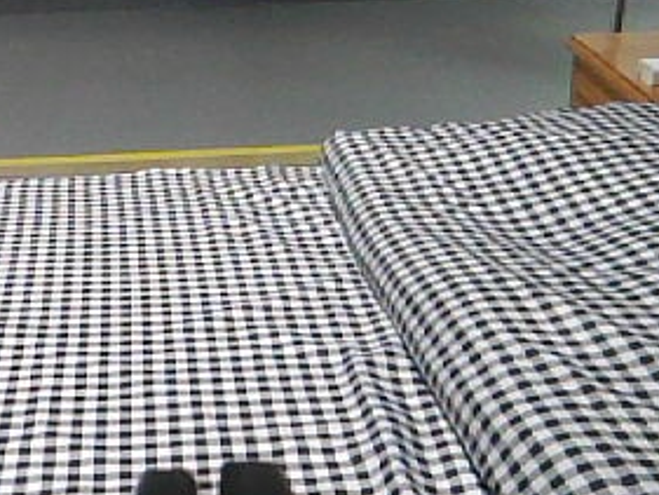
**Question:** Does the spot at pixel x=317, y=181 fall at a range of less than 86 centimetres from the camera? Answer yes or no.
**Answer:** No

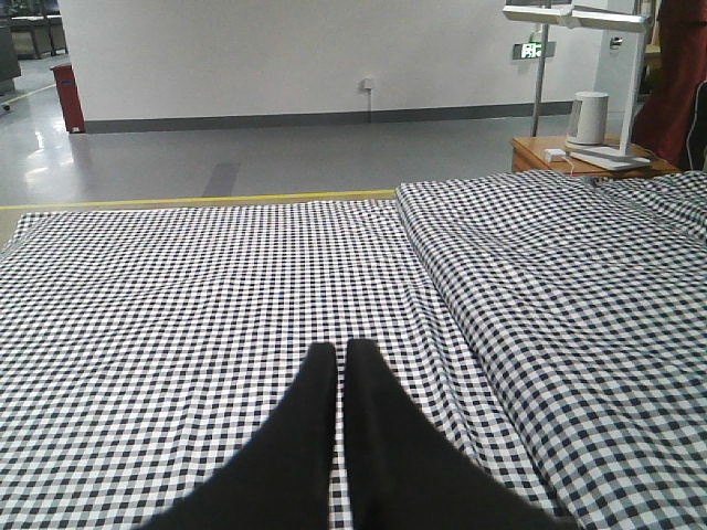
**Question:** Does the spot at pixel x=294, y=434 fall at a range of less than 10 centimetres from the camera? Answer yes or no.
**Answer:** Yes

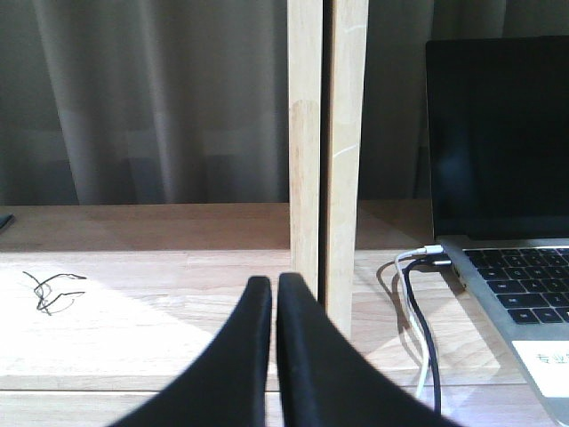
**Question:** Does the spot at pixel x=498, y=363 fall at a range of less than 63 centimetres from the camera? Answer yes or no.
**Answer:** Yes

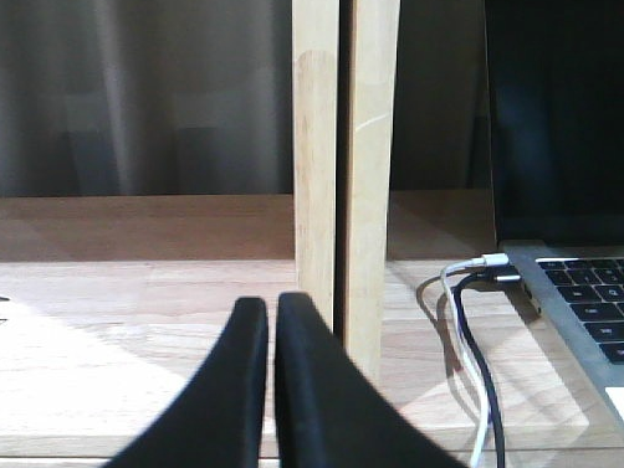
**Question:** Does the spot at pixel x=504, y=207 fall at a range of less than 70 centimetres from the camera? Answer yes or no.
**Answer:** Yes

